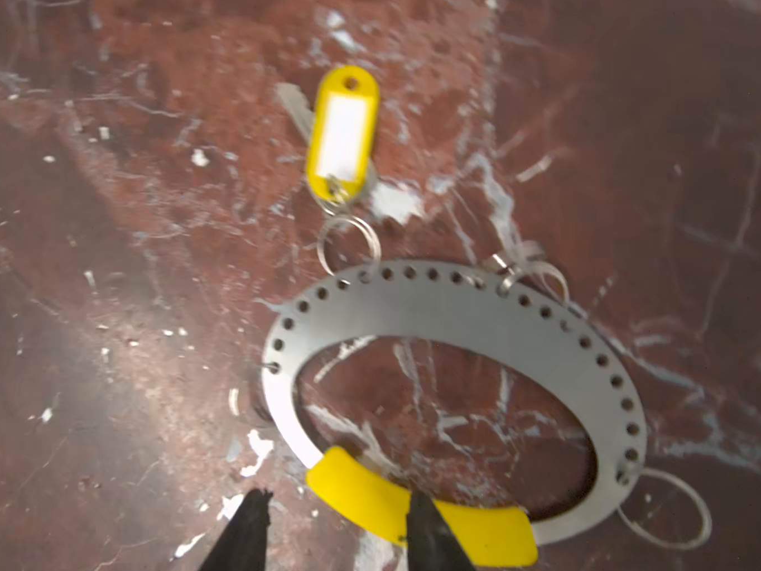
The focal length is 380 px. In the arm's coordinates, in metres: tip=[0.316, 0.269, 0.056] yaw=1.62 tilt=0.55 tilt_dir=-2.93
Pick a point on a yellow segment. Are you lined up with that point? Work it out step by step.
Yellow segment: at (494, 533)
Where the gripper would land: (339, 448)
Error right in the picture: about 0.054 m
Error up in the picture: about -0.026 m
Picture right, in the arm's axes = (cos(yaw), sin(yaw)) = (cos(1.62), sin(1.62)) = (-0.049, 0.999)
Picture up, in the arm's axes = (-sin(yaw), cos(yaw)) = (-0.999, -0.049)
Move = error right * picture right + error up * picture up = 0.054 * (-0.049, 0.999) + (-0.026) * (-0.999, -0.049) = (0.023, 0.055) m
Goal = tip + move = (0.316, 0.269) + (0.023, 0.055) = (0.339, 0.324) m
Length of the move = sqrt(0.023^2 + 0.055^2) = 0.060 m
Lined up (within 0.02 m)? 0.060 >= 0.02, so no
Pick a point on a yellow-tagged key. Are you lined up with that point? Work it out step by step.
Yellow-tagged key: at (343, 128)
Where the gripper would land: (339, 448)
Error right in the picture: about 0.001 m
Error up in the picture: about 0.110 m
Picture right, in the arm's axes = (cos(yaw), sin(yaw)) = (cos(1.62), sin(1.62)) = (-0.049, 0.999)
Picture up, in the arm's axes = (-sin(yaw), cos(yaw)) = (-0.999, -0.049)
Move = error right * picture right + error up * picture up = 0.001 * (-0.049, 0.999) + 0.110 * (-0.999, -0.049) = (-0.110, -0.004) m
Goal = tip + move = (0.316, 0.269) + (-0.110, -0.004) = (0.206, 0.265) m
Length of the move = sqrt((-0.110)^2 + (-0.004)^2) = 0.110 m
Lined up (within 0.02 m)? 0.110 >= 0.02, so no
